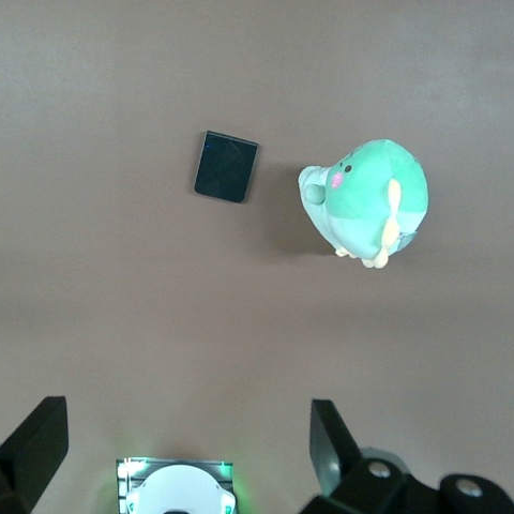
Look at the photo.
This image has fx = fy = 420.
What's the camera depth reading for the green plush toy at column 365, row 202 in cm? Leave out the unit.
41.5
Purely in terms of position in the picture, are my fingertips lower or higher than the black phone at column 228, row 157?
lower
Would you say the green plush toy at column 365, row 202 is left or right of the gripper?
right
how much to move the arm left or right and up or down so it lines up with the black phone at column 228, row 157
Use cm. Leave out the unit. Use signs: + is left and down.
-2.6, -14.9
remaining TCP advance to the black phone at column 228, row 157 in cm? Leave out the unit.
41.7
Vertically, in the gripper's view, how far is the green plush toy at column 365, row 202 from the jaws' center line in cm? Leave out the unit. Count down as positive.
-8.6
